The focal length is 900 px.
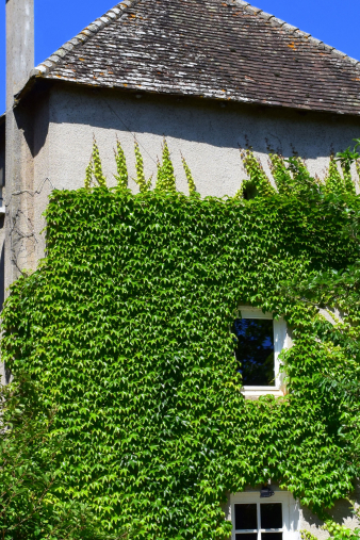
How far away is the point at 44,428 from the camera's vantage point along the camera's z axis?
610cm

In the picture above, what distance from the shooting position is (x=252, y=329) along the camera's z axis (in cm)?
1309

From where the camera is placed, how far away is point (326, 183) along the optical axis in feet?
45.7

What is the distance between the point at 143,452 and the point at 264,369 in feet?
7.88

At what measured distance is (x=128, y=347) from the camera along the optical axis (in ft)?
39.1

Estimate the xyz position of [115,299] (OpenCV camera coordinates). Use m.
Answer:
(-0.86, 0.40, 12.07)

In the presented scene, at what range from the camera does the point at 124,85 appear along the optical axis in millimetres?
12850

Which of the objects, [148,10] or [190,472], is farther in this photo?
[148,10]

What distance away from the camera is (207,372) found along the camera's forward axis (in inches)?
481

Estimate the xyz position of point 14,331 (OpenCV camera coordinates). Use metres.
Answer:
(-2.18, 0.82, 11.91)

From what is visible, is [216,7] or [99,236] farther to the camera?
[216,7]

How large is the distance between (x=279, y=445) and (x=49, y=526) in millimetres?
7675

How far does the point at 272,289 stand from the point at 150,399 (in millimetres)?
2538

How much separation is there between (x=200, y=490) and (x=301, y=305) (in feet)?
9.84

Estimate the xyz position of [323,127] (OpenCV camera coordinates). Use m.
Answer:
(2.26, -2.24, 14.26)

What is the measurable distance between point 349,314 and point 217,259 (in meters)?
2.34

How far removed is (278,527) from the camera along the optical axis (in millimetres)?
12506

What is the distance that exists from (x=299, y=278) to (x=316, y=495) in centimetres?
311

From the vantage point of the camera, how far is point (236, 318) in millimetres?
12743

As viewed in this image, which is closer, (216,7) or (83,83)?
(83,83)

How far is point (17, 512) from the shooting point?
506 centimetres
